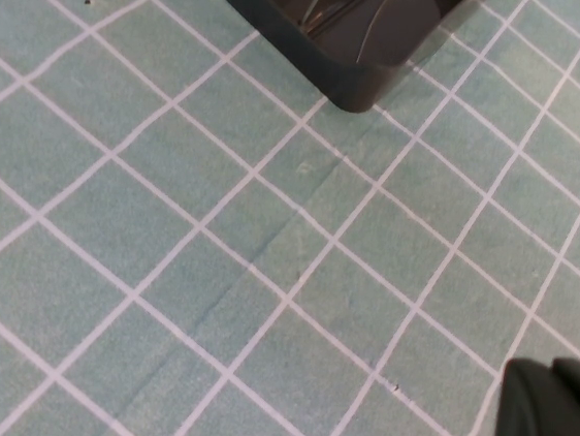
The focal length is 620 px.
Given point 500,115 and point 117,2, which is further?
point 500,115

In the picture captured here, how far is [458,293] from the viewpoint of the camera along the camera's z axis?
29.9cm

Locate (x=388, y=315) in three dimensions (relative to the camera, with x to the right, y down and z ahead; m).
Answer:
(0.045, 0.044, 0.281)

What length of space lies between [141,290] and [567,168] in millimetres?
252

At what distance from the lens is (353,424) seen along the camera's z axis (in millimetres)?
254

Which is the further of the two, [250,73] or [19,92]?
[250,73]

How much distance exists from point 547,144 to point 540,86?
0.138 ft

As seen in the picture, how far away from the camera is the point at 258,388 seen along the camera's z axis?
0.25 meters

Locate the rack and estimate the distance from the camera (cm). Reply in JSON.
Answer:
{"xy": [357, 37], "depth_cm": 35.1}

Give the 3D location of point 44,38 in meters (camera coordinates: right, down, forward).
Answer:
(-0.108, -0.079, 0.281)

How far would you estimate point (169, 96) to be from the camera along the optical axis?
0.29 m

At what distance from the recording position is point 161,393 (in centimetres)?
23.4

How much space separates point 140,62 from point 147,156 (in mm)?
49

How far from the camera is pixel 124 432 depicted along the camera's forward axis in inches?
8.84

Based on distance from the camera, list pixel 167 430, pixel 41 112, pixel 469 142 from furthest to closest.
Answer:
pixel 469 142 > pixel 41 112 > pixel 167 430

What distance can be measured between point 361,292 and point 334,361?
0.115 feet

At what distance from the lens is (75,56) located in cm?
28.3

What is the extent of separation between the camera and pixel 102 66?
28.5cm
